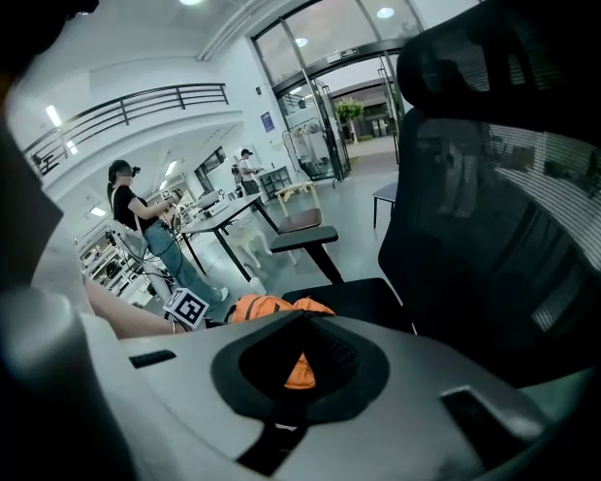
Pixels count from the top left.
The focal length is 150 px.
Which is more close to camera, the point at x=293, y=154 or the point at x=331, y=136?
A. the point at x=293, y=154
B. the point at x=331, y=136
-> B. the point at x=331, y=136
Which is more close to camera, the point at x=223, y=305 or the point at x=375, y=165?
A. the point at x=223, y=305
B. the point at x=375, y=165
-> A. the point at x=223, y=305
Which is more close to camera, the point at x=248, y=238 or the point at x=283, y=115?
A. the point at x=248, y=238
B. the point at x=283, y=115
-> A. the point at x=248, y=238
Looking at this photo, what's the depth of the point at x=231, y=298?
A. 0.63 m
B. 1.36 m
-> B. 1.36 m
